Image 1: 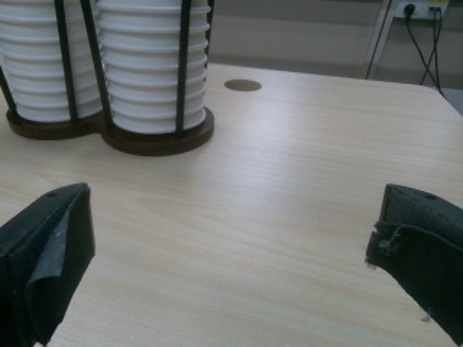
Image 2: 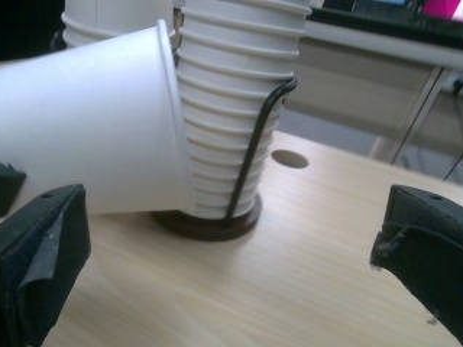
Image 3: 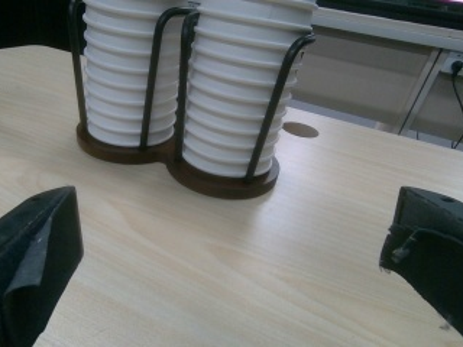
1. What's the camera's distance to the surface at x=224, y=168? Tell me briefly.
Approximately 26 cm.
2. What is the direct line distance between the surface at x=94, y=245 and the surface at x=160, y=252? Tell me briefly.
Somewhere around 4 cm.
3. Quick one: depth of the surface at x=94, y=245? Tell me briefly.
About 19 cm from the camera.
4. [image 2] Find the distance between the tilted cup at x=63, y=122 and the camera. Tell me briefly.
About 11 cm.
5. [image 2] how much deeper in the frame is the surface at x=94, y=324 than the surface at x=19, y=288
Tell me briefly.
Close to 12 cm.
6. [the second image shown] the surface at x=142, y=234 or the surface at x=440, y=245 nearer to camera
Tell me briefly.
the surface at x=440, y=245
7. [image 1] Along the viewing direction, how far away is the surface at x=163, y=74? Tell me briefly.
Looks like 23 cm.
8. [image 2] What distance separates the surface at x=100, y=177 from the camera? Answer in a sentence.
It's roughly 12 cm from the lens.
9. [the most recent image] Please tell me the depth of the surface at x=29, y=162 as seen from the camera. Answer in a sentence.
It's 26 cm away.
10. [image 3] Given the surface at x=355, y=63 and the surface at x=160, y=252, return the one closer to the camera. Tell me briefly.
The surface at x=160, y=252, it seems.
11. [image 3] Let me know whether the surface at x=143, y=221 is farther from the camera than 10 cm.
yes
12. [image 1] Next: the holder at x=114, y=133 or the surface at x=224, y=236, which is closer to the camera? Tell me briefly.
Going with the surface at x=224, y=236.
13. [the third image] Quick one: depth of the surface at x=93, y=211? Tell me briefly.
Close to 22 cm.
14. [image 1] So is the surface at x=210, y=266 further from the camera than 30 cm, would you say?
no
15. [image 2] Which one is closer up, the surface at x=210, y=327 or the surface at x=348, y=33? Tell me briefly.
The surface at x=210, y=327, by the look of it.
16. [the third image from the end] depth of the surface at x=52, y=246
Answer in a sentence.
I'd say 7 cm.
